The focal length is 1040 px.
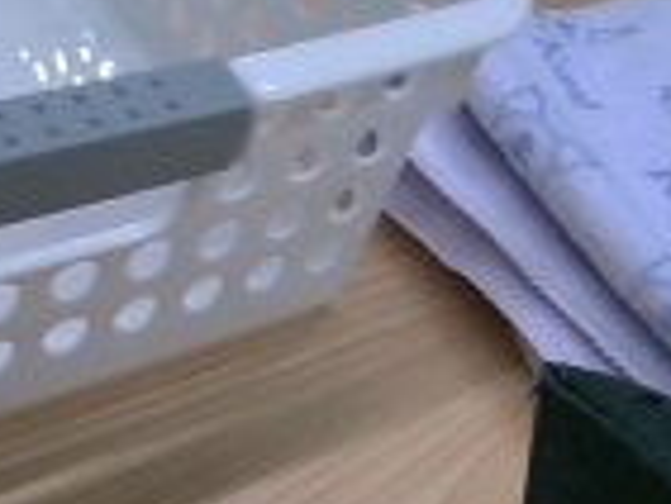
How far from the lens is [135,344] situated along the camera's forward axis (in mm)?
202

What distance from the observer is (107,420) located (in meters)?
0.203

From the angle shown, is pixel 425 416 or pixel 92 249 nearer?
pixel 92 249

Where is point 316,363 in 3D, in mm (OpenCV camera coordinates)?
(-5, 25, 230)

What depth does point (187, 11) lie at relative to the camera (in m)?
0.271

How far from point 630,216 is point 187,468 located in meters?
0.108

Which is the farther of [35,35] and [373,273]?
[35,35]

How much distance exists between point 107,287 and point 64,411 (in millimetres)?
35

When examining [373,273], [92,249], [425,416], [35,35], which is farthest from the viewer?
[35,35]

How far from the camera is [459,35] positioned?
17.6 cm

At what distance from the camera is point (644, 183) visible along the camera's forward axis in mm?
252

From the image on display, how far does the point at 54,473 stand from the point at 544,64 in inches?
6.28

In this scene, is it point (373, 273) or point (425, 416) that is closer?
point (425, 416)

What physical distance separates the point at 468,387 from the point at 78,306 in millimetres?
96

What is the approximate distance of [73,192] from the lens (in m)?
0.139

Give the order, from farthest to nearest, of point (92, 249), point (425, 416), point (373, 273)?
point (373, 273) → point (425, 416) → point (92, 249)

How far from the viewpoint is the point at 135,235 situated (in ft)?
0.573

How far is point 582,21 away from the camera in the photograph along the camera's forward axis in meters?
0.316

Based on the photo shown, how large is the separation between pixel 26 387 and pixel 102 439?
0.76 inches

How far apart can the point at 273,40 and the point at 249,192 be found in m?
0.069

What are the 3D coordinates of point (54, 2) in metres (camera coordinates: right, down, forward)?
(-0.081, -0.072, 0.298)

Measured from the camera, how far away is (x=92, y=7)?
0.301m

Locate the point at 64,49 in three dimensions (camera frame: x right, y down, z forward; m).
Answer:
(-0.075, -0.056, 0.284)
